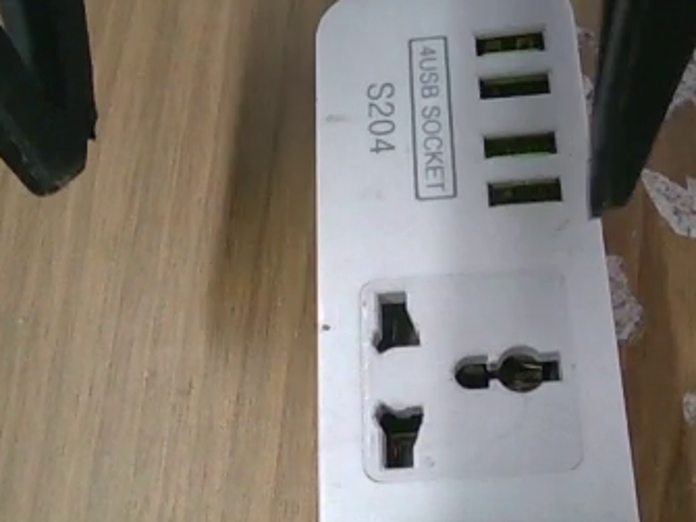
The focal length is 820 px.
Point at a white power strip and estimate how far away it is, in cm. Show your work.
Position in the image: (472, 421)
Edge pixels: (318, 320), (608, 293)
Size in the image = √((608 - 318)² + (320 - 293)²) = 291 px
Actual size ≈ 4.7 cm
Depth = focal length · actual size / size in the image = 820 · 4.7 / 291 = 13.2 cm
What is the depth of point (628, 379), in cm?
15.9
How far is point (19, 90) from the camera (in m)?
0.119
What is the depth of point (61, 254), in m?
0.177
